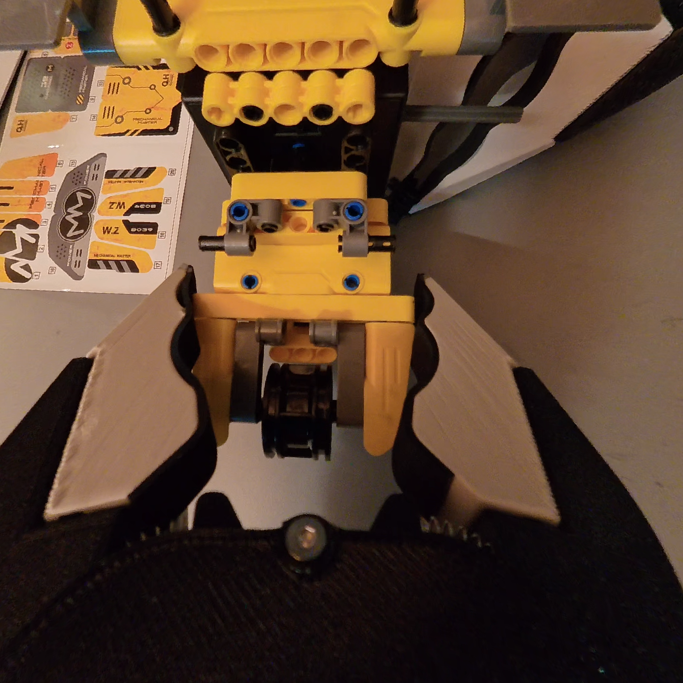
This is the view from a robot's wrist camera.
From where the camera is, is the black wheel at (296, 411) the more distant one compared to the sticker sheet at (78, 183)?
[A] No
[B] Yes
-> A
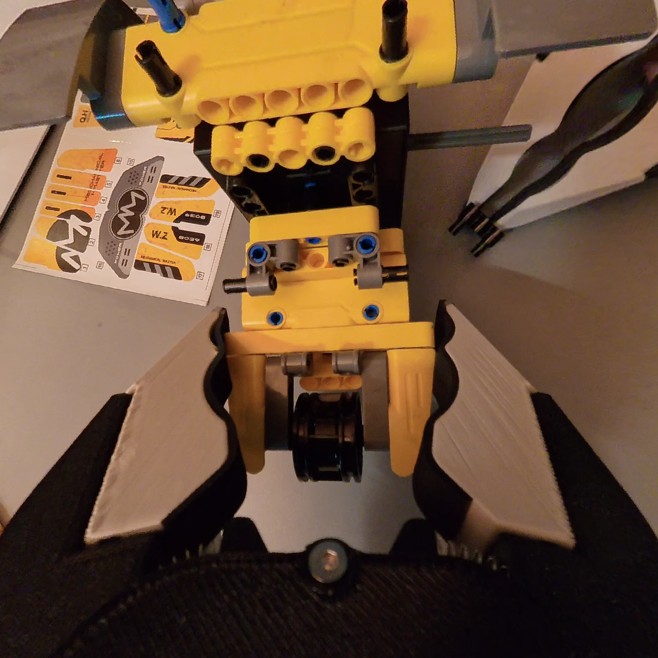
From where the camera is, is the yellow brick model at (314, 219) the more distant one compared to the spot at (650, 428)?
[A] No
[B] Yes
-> A
